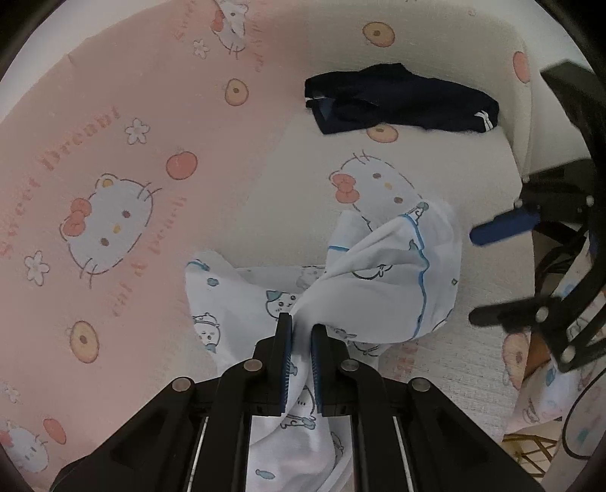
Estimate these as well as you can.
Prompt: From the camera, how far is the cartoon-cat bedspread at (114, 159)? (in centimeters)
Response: 26.4 cm

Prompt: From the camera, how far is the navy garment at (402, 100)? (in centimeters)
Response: 30.1 cm

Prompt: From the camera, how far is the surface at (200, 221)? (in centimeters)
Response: 30.5 cm

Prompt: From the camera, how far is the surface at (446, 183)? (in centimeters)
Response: 23.9 cm

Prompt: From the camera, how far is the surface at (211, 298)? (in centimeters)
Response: 19.7 cm

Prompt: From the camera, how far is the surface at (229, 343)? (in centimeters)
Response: 18.1 cm

